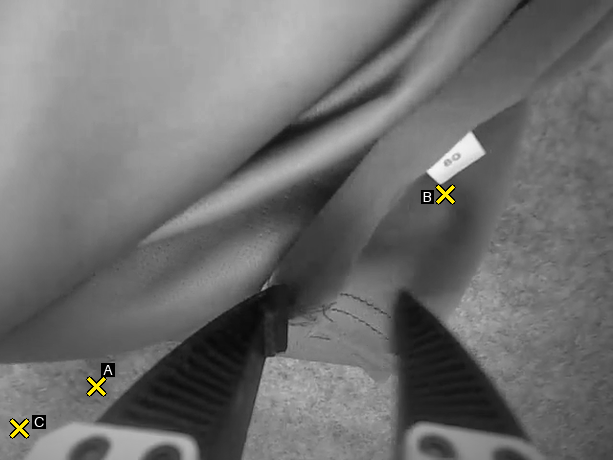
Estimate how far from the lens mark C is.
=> 0.175 m
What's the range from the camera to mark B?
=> 0.126 m
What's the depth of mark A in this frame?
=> 0.168 m
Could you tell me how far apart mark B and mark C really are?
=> 0.189 m
